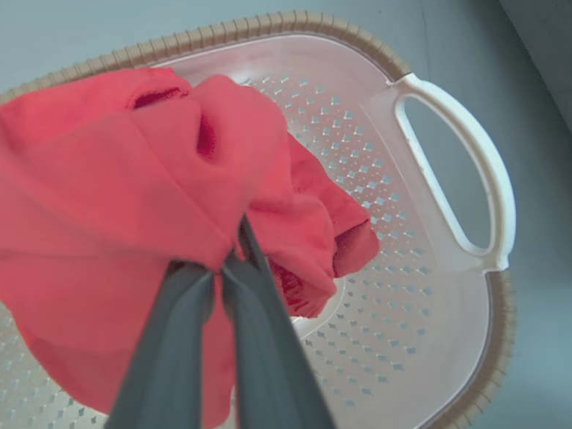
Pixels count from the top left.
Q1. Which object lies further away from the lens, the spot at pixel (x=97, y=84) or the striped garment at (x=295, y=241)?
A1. No striped garment in view.

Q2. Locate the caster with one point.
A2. Not in view.

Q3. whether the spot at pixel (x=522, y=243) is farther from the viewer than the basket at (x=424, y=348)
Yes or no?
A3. Yes.

